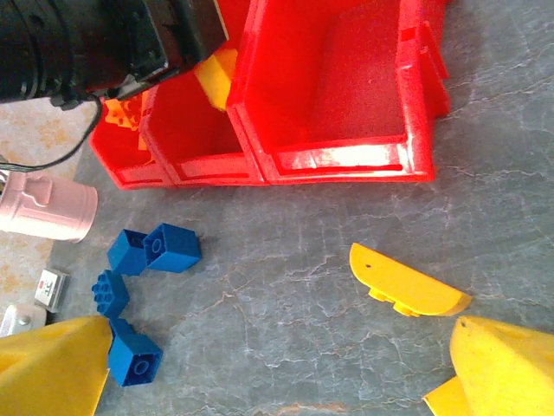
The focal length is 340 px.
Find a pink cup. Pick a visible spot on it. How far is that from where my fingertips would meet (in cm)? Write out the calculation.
Where the fingertips would meet: at (281, 332), depth: about 9.3 cm
Pink cup: at (43, 208), depth: about 45.1 cm
Forward = object depth - fingertip depth = 45.1 - 9.3 = 35.8 cm
Right of the fingertips: about -31.9 cm
Down from the fingertips: about -3.1 cm
Distance = sqrt(forward^2 + right^2 + down^2) = sqrt(35.8^2 + (-31.9)^2 + (-3.1)^2) = 48.1 cm
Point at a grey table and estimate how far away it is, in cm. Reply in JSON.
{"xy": [286, 260], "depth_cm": 26.8}
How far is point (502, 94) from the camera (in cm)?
20.4
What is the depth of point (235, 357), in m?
0.27
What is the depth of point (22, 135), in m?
0.61
